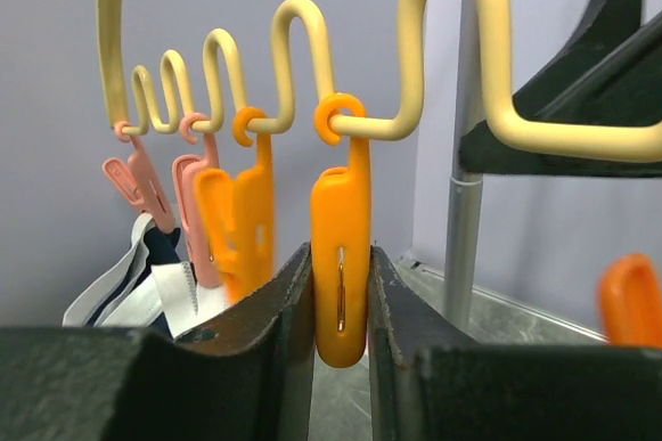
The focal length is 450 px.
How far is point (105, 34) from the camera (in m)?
0.248
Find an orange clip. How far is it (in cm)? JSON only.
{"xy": [236, 207], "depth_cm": 16.0}
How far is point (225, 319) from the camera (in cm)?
8.4
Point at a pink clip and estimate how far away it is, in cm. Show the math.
Pixel: (135, 179)
Endpoints: (119, 190), (156, 171)
Apparent size = sqrt((156 - 119)^2 + (190 - 171)^2) = 42 px
Real size: about 3.1 cm
Depth = focal length * real size / apparent size = 450 * 3.1 / 42 = 33.2 cm
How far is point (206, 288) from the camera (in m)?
0.195
